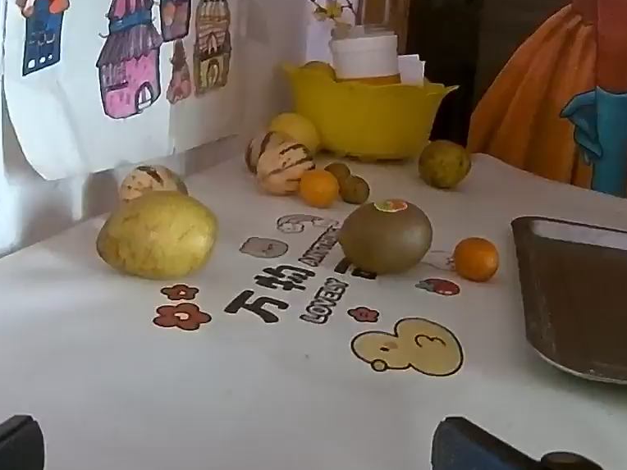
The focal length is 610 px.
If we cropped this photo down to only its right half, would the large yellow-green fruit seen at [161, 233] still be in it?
No.

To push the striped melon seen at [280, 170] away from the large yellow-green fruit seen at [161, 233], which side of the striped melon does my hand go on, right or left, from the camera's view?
Left.

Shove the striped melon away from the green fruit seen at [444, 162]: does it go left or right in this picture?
Left.

